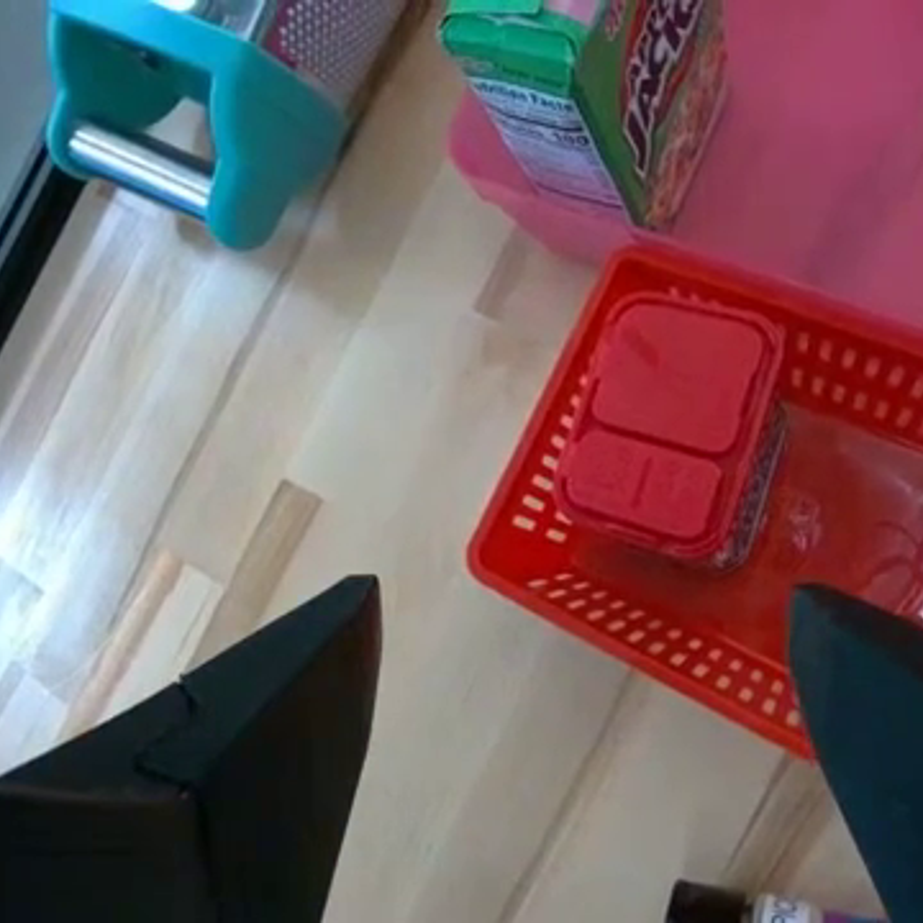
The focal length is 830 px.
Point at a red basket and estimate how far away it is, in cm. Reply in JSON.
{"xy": [580, 596], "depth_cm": 26.6}
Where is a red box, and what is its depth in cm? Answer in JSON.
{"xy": [670, 424], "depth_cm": 21.2}
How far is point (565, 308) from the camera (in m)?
0.32
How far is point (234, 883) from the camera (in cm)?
6.5
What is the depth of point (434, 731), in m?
0.31
